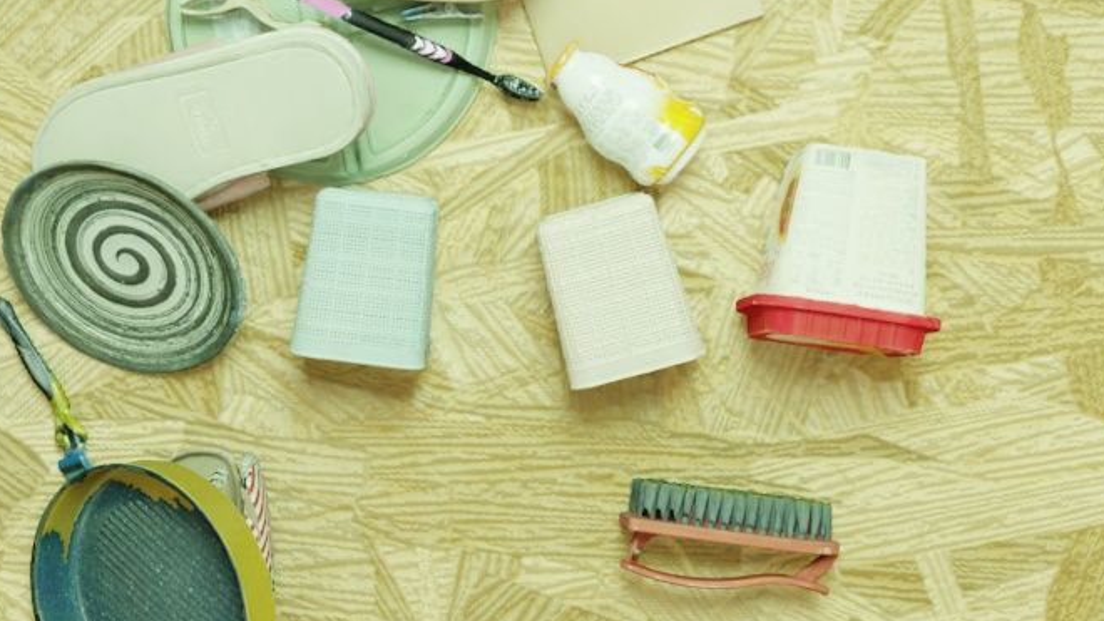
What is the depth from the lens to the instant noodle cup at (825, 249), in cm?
99.0
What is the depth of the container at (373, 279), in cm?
103.1
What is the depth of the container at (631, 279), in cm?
101.5
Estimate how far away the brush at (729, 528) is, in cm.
104.0
